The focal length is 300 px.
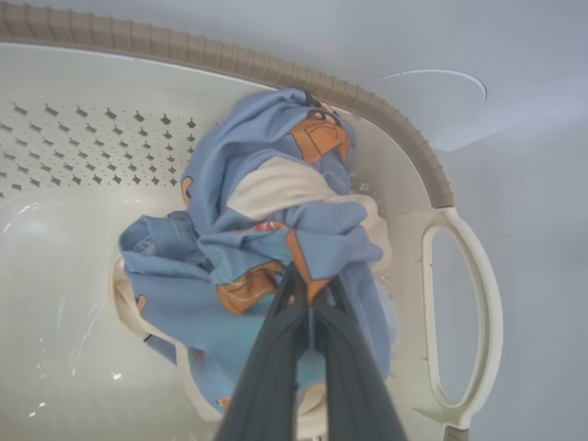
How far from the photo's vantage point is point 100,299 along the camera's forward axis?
222mm

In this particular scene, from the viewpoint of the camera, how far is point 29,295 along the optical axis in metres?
0.208

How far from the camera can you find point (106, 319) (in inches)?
8.76

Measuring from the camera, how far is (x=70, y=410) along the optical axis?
20.7 cm

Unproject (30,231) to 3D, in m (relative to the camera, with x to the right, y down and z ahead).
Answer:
(-0.175, 0.008, 0.207)

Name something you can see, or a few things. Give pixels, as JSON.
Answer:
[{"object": "clothes", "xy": [271, 239]}]

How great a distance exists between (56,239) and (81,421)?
12.4 centimetres

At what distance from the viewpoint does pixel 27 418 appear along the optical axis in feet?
0.641

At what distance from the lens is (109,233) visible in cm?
21.9

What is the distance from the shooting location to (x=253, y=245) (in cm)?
10.6

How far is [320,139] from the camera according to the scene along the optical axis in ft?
0.410

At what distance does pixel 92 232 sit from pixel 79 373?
0.321 feet

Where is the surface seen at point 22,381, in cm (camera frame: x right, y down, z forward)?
(-17.6, 10.5, 20.0)
